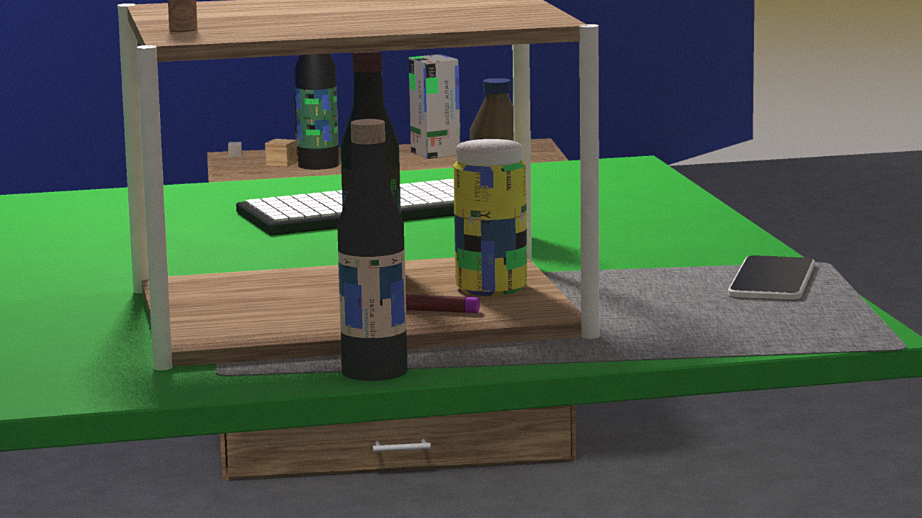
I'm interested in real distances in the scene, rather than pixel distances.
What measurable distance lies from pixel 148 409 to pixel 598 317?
1.477 feet

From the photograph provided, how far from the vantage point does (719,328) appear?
2271mm

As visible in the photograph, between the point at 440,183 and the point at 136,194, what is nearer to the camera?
the point at 136,194

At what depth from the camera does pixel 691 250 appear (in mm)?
2585

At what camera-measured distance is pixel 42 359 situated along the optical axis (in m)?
2.215

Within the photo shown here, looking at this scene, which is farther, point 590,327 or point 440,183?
point 440,183

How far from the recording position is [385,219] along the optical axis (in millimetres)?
2095

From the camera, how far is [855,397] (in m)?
4.844

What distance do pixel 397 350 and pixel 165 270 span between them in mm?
226

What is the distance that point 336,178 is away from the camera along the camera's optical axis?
9.789 ft

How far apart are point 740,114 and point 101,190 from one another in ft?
15.395

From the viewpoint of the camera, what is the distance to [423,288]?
238.2 centimetres

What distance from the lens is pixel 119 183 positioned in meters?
5.361

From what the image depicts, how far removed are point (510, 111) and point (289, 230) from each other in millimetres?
295

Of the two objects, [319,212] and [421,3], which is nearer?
[421,3]

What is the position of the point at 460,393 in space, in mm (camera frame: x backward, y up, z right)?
(-2114, -121, 0)

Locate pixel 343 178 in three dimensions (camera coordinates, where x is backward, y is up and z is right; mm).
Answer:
(-2405, 83, -119)
